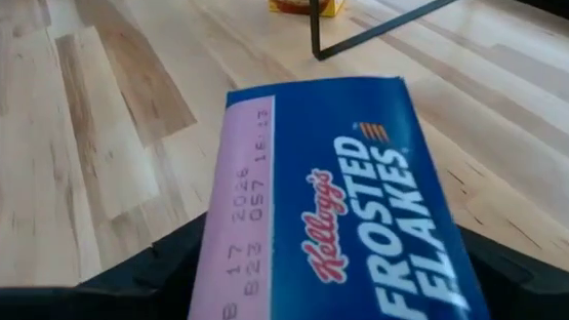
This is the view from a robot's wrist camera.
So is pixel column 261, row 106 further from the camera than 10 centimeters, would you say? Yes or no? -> No
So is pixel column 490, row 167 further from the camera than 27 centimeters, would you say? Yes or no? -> No
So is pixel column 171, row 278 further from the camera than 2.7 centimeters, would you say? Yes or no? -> Yes
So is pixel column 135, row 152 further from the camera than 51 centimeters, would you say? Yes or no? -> No
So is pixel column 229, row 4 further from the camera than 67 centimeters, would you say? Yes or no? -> No
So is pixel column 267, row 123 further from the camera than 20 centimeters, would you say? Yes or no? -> No
